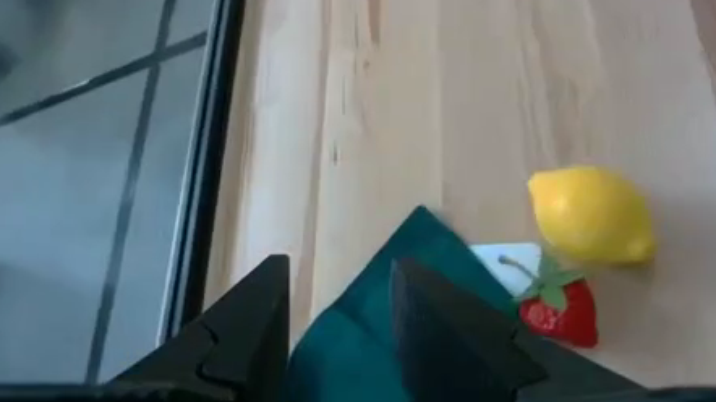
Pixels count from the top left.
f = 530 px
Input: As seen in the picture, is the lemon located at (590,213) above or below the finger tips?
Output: above
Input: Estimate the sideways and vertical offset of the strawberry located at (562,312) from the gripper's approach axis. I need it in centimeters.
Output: 10.8 cm right, then 7.7 cm down
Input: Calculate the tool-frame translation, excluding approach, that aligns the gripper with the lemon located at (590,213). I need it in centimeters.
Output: 11.8 cm right, then 3.3 cm down
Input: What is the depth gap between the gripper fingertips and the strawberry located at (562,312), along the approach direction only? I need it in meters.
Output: about 0.108 m
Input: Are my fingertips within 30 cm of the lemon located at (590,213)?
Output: yes
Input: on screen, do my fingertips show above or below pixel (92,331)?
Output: above
